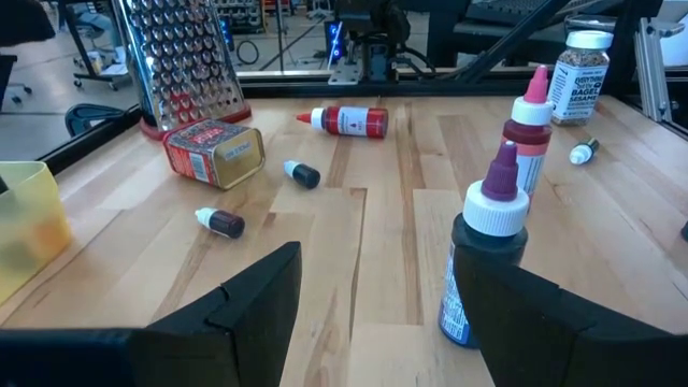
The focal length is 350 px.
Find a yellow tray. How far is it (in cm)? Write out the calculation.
Location: (34, 227)
Edges: (35, 162), (35, 274)
Span in the image = 274 - 162 = 112 px
True span ~ 8.7 cm
Depth = focal length * true span / span in the image = 350 * 8.7 / 112 = 27.2 cm
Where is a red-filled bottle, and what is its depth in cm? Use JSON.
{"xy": [527, 128], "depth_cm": 25.8}
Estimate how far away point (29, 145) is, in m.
2.390
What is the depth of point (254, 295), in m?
0.071
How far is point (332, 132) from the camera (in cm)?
44.8
